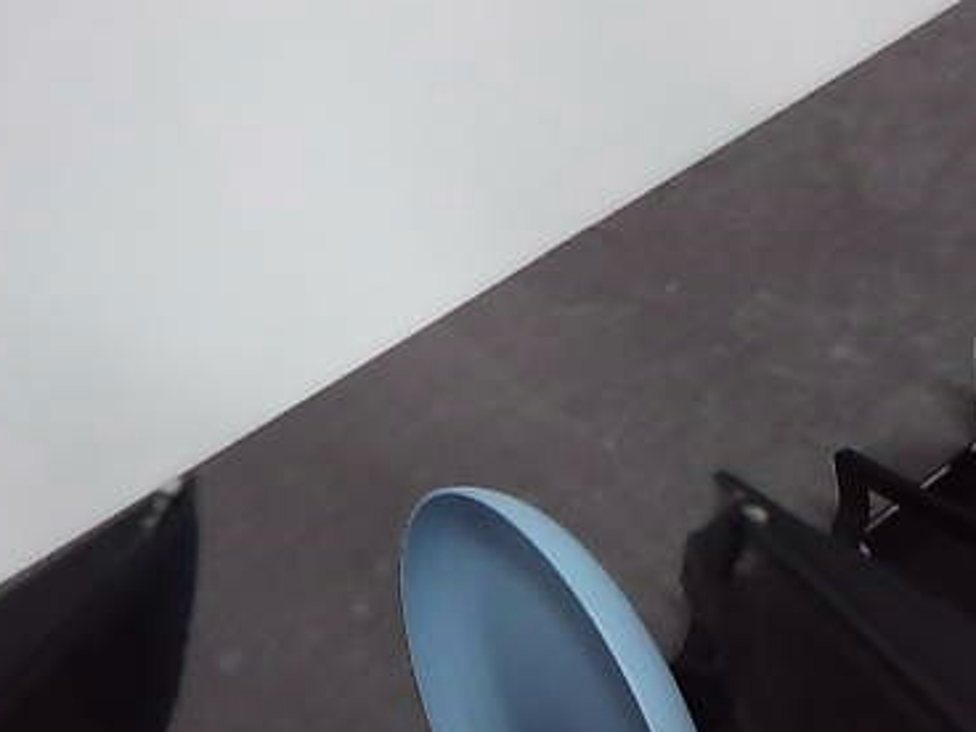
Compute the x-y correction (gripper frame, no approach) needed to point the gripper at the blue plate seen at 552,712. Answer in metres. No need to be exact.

0.04 to the right and 0.27 down

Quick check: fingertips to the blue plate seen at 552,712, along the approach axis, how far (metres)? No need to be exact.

0.28

